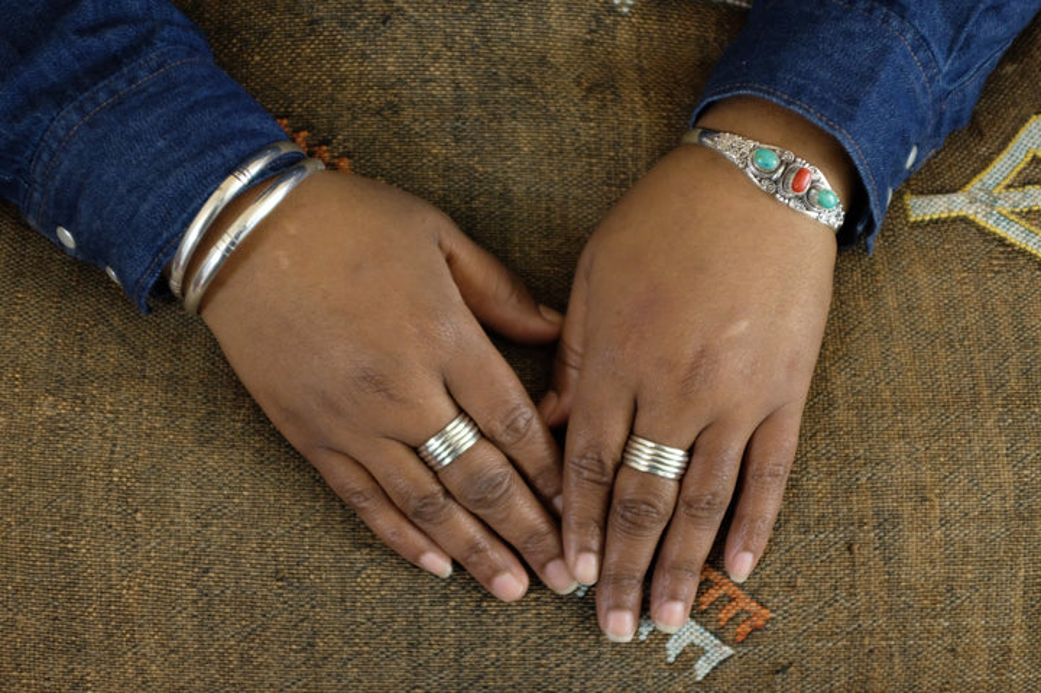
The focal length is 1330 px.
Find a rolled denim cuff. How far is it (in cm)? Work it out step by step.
Location: (142, 162)
Opposite edges: (61, 243), (226, 75)
Span in the image = √((226 - 61)² + (243 - 75)²) = 235 px
Real span ≈ 8.2 cm
Distance from the camera = focal length · real span / span in the image = 1330 · 8.2 / 235 = 46.4 cm
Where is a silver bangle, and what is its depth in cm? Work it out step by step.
Location: (777, 174)
Opposite edges: (694, 128), (845, 214)
Span in the image = √((845 - 694)² + (214 - 128)²) = 174 px
Real span ≈ 6.0 cm
Distance from the camera = focal length · real span / span in the image = 1330 · 6.0 / 174 = 45.9 cm
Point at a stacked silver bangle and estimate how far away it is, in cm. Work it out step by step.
Location: (240, 222)
Opposite edges: (172, 291), (295, 145)
Span in the image = √((295 - 172)² + (291 - 145)²) = 191 px
Real span ≈ 6.5 cm
Distance from the camera = focal length · real span / span in the image = 1330 · 6.5 / 191 = 45.3 cm
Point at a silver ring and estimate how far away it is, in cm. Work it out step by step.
Location: (450, 443)
Opposite edges: (425, 462), (476, 424)
Span in the image = √((476 - 425)² + (462 - 424)²) = 64 px
Real span ≈ 2.1 cm
Distance from the camera = focal length · real span / span in the image = 1330 · 2.1 / 64 = 43.6 cm
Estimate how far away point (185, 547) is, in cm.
45.7
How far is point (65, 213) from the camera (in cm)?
47.1
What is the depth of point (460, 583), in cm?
45.8
